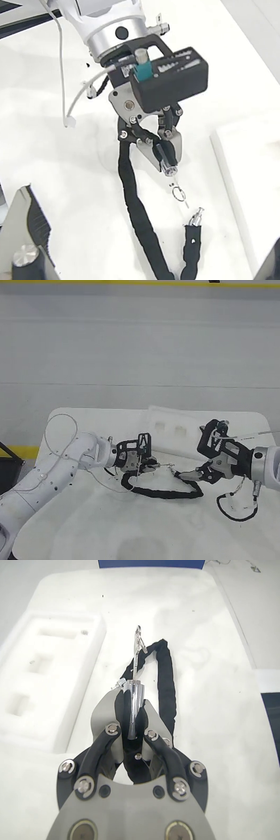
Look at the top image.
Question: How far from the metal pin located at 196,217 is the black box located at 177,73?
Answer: 0.30m.

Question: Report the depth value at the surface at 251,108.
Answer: 0.51m.

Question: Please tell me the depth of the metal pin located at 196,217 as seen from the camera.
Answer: 0.43m.

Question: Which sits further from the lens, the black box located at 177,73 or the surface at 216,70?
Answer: The surface at 216,70.

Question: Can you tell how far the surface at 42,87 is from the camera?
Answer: 0.57m.

